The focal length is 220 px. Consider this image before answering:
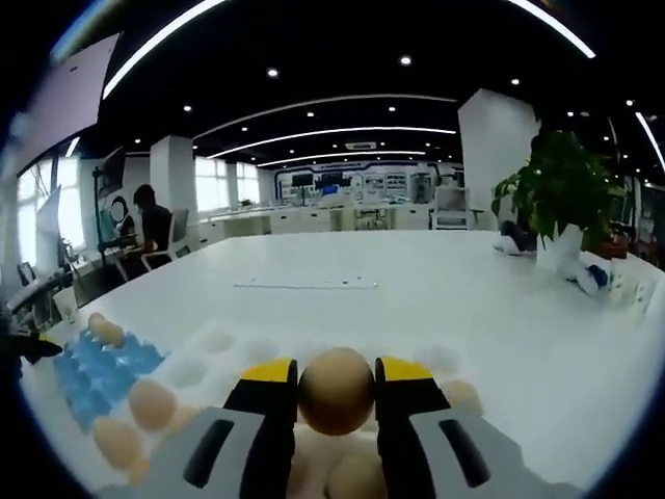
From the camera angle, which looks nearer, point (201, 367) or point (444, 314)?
point (201, 367)

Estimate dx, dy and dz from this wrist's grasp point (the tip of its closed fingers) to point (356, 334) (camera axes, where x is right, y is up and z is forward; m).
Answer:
(0.014, -0.038, 0.130)

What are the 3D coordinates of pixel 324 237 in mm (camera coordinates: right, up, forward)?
(-44, 79, 849)

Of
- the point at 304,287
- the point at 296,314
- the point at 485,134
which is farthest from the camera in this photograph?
the point at 485,134

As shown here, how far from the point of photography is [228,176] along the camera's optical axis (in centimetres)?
550.7

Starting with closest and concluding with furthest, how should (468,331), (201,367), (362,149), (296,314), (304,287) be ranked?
(201,367)
(468,331)
(296,314)
(304,287)
(362,149)

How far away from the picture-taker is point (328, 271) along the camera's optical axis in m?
0.484

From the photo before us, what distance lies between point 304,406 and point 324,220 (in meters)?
2.619

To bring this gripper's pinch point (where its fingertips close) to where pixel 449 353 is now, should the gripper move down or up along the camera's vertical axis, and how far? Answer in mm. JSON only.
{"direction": "down", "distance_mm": 42}

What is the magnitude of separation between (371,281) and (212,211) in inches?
241.57

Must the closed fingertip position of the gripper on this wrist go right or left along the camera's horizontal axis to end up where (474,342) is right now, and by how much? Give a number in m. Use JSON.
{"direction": "right", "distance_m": 0.152}

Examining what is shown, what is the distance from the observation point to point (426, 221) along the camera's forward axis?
2463mm

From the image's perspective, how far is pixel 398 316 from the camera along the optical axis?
0.945ft

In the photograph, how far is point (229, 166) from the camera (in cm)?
548.8

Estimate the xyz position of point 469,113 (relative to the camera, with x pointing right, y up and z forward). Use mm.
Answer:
(2182, 2365, 2520)

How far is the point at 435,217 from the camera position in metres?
2.427

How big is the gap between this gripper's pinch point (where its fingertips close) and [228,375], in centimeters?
11.4

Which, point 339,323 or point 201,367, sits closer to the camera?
point 201,367

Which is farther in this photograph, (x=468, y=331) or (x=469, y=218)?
(x=469, y=218)

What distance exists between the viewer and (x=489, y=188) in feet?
8.218

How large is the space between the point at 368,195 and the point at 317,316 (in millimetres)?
3189

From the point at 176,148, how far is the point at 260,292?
4.570 m

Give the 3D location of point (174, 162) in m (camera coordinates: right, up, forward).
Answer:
(-3.109, 1.831, 3.065)

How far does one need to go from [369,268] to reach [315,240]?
370 mm

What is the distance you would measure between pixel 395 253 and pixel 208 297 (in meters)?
0.475

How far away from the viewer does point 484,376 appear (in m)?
0.155

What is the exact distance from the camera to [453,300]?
31.1 cm
